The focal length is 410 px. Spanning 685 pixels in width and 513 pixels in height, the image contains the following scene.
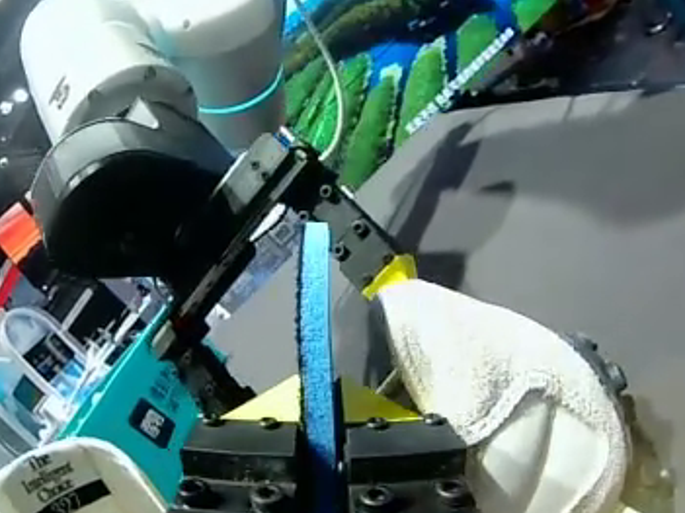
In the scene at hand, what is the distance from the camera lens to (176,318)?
0.200 metres

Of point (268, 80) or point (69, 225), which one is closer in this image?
point (69, 225)

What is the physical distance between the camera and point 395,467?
75mm

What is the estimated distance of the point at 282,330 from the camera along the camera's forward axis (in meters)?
0.587

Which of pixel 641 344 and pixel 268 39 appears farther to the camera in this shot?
pixel 268 39

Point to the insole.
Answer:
[313, 291]

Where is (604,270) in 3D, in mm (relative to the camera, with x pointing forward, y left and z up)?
(201, -148, -10)

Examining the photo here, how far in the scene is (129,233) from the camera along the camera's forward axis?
0.154 meters

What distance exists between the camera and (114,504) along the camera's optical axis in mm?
116

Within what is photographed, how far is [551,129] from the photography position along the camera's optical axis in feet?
1.214

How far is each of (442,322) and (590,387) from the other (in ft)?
0.144

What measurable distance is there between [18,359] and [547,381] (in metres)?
6.140

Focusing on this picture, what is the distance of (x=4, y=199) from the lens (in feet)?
17.022

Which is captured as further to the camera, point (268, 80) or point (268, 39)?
point (268, 80)

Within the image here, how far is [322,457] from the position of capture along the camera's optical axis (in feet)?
0.282

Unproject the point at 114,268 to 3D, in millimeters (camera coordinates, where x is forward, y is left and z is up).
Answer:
(161, 99, -6)

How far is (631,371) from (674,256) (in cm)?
6.7

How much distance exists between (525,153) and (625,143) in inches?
5.29
